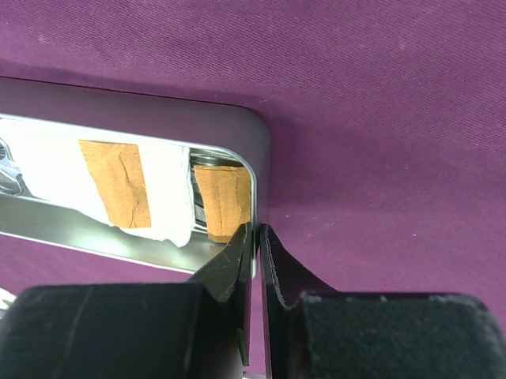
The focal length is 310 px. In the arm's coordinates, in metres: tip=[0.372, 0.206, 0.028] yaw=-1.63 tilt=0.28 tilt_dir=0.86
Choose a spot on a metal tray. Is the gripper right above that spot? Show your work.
Metal tray: pixel (119, 103)
Going straight down, the gripper lands at: (264, 208)
Offset right in the image ≈ -0.056 m
Offset up in the image ≈ 0.059 m
Image right, in the arm's axes = (cos(yaw), sin(yaw)) = (cos(-1.63), sin(-1.63)) = (-0.059, -0.998)
Image up, in the arm's axes = (-sin(yaw), cos(yaw)) = (0.998, -0.059)
Move = offset right × image right + offset up × image up = -0.056 × (-0.059, -0.998) + 0.059 × (0.998, -0.059) = (0.062, 0.052) m
New position = tip + move = (0.372, 0.206) + (0.062, 0.052) = (0.434, 0.258) m
Distance to move = √(0.062² + 0.052²) = 0.081 m
Lined up (within 0.02 m)? 0.081 ≥ 0.02, so no
